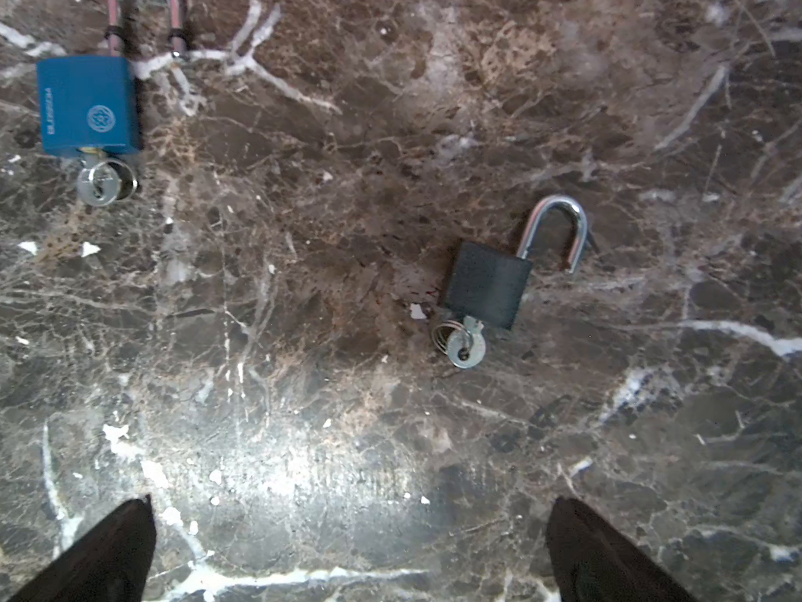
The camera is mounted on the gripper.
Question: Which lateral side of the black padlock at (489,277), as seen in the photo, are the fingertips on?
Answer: left

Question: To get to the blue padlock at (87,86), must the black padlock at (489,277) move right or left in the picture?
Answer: left

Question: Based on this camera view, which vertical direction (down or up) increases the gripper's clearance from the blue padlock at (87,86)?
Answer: down

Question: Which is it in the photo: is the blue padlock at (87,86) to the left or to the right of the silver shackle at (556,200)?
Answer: left

